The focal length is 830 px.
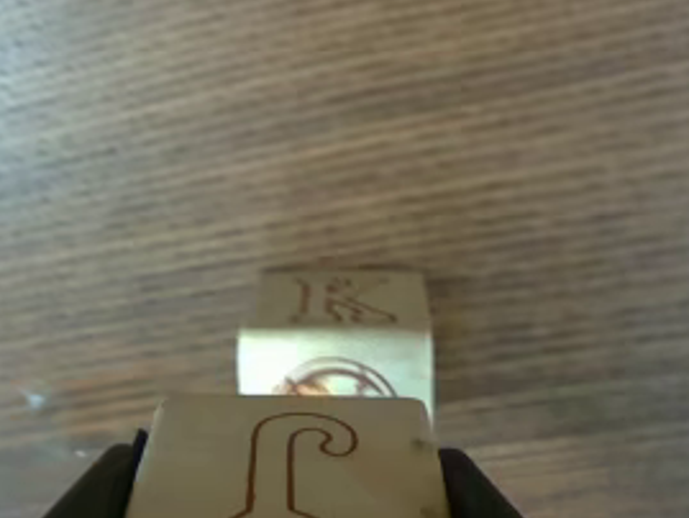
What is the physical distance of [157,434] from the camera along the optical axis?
0.285 ft

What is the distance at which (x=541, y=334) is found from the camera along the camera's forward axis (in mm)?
163

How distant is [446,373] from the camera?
0.547 ft

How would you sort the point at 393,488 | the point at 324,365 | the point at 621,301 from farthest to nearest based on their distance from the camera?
1. the point at 621,301
2. the point at 324,365
3. the point at 393,488

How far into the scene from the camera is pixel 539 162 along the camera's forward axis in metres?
0.152

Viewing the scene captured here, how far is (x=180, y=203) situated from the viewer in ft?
0.517

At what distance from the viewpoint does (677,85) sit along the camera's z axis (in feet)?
0.481

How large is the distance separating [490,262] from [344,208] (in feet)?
0.096

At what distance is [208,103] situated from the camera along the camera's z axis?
151 mm

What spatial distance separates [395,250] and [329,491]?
82 millimetres

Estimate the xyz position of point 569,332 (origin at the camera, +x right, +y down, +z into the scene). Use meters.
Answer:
(0.043, 0.013, 0.163)

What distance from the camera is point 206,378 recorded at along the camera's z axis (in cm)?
17.0

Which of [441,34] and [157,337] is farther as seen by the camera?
[157,337]

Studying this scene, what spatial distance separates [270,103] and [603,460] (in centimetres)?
9.6

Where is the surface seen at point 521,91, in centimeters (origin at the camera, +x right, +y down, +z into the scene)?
(3.1, -3.0, 14.8)

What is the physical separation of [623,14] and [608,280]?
49 mm

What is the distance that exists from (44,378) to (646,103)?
129 millimetres

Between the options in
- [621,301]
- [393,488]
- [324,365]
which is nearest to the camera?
[393,488]

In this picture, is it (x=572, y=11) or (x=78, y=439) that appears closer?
(x=572, y=11)

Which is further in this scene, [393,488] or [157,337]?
[157,337]

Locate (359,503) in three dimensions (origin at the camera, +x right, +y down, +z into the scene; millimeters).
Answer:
(1, 22, 79)

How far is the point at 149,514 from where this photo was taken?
0.077 metres
